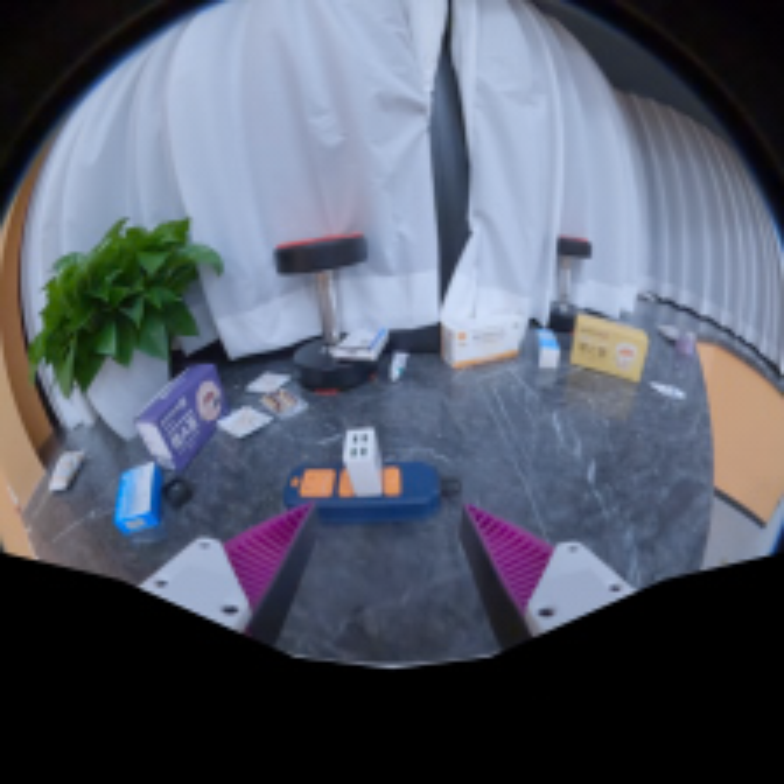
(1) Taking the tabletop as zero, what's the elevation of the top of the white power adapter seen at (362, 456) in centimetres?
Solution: 8.8cm
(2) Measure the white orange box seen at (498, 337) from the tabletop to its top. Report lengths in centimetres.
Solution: 8.0cm
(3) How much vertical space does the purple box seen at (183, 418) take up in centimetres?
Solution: 9.7cm
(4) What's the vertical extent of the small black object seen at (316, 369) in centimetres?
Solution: 5.5cm
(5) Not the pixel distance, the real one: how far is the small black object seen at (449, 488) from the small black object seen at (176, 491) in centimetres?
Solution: 35.4cm
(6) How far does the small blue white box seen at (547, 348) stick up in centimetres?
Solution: 4.6cm
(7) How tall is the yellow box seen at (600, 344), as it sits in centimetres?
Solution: 10.1cm
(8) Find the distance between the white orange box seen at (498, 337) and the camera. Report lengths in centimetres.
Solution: 59.8cm
